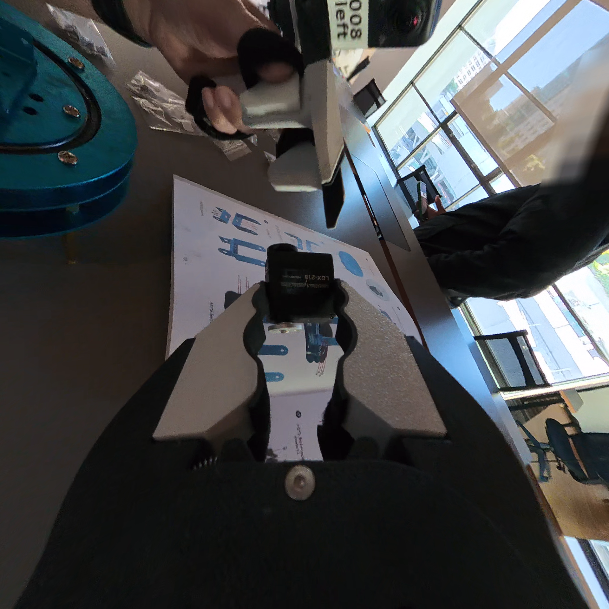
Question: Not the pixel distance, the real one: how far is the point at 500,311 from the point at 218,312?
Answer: ~3.61 m

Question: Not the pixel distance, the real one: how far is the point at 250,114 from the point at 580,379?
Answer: ~3.49 m

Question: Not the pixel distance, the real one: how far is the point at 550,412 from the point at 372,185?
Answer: ~4.26 m

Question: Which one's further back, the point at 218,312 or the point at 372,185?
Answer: the point at 372,185

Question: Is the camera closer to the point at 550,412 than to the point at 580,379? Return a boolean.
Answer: false

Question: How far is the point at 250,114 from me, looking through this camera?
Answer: ~0.15 m

